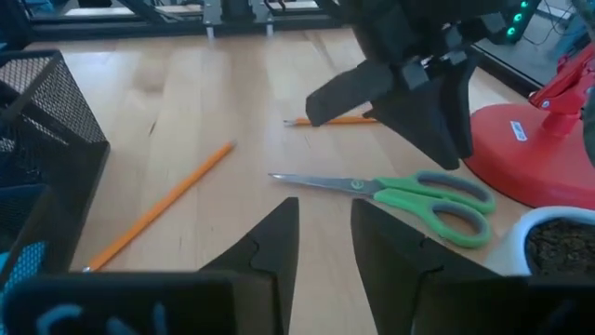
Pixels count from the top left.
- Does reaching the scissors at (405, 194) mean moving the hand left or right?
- Right, I think.
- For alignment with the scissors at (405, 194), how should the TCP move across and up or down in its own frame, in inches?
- Aligning the claw with the scissors at (405, 194) in the tool frame takes 3.3 in right and 2.2 in down.
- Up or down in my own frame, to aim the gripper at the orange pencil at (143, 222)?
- In gripper coordinates, pointing straight at the orange pencil at (143, 222) requires the gripper to move down.
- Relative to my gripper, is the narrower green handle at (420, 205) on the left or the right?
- Hmm, right.
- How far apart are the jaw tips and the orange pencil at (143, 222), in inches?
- It measures 6.9 in.
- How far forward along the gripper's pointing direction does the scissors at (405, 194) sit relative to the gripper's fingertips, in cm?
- Something like 14.2 cm.
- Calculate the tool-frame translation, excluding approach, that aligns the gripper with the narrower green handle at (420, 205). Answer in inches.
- Move the gripper 3.7 in right and 2.4 in down.
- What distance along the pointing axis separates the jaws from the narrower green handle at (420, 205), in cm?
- 12.9 cm from the fingertips.
